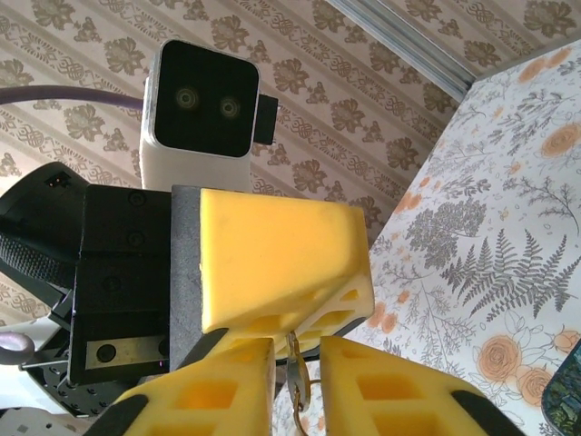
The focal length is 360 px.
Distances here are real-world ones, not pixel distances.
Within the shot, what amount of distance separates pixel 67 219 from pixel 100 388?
104 millimetres

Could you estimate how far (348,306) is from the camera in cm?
8.9

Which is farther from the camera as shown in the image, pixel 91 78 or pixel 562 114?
pixel 91 78

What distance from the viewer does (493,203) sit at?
1.348 ft

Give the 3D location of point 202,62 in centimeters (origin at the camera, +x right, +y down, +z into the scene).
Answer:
(-3.6, -6.3, 14.2)

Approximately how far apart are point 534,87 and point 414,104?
0.271 metres

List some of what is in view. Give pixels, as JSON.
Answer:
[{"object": "small metal key", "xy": [297, 381]}]

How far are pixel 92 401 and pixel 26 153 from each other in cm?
59.5

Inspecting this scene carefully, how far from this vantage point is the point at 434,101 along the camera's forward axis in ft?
2.370

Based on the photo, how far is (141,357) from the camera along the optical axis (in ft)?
0.409

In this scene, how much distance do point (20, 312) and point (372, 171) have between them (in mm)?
683

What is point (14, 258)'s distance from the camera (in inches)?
6.82

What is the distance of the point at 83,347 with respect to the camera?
0.386ft

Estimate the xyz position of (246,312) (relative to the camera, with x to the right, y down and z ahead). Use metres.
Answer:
(-0.010, 0.020, 0.076)

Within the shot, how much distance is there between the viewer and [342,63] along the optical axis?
69.2cm

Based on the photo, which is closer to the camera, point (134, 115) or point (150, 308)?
point (150, 308)

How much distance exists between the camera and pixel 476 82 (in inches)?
26.77

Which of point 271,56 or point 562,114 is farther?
point 271,56
